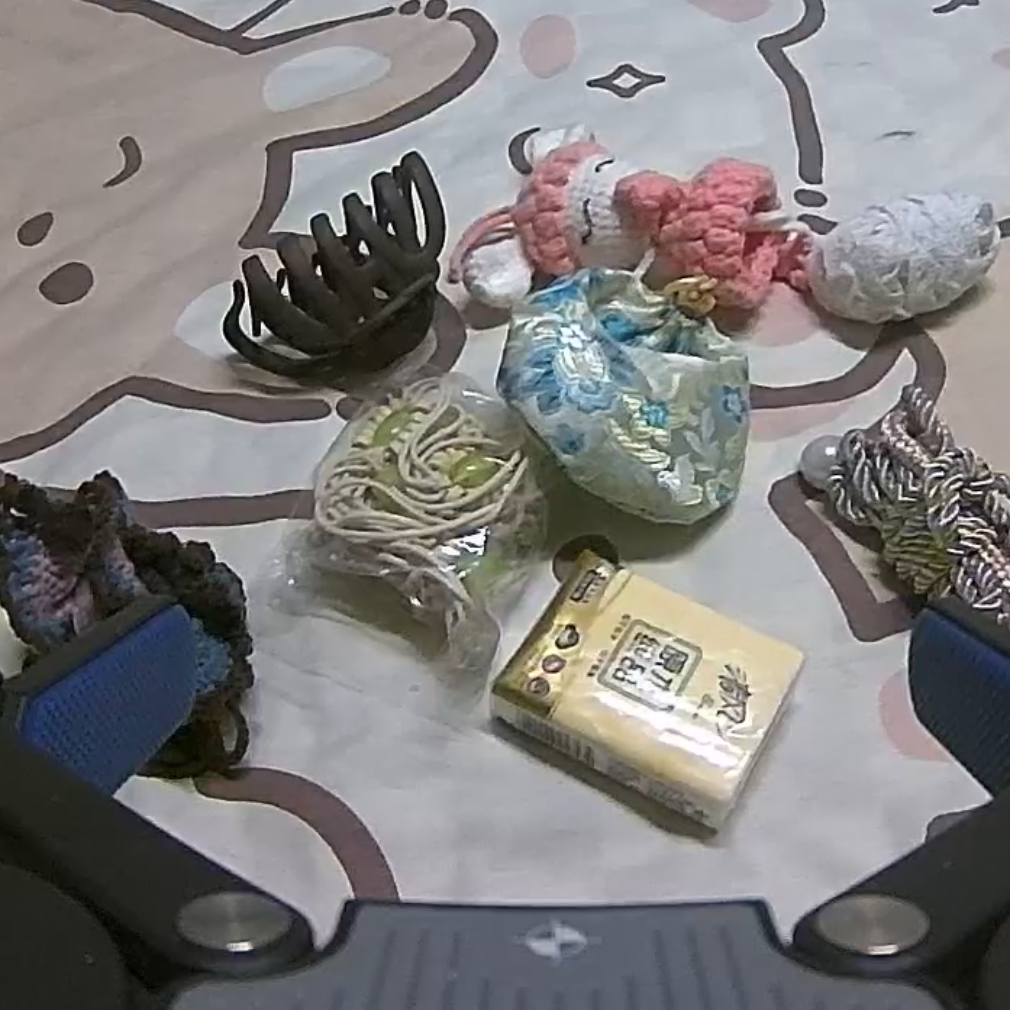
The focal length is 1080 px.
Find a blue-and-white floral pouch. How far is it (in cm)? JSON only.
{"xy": [631, 386], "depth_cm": 32.9}
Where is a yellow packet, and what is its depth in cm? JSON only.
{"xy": [647, 687], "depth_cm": 28.9}
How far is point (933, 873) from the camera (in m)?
0.066
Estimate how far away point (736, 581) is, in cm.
33.6
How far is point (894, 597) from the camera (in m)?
0.328
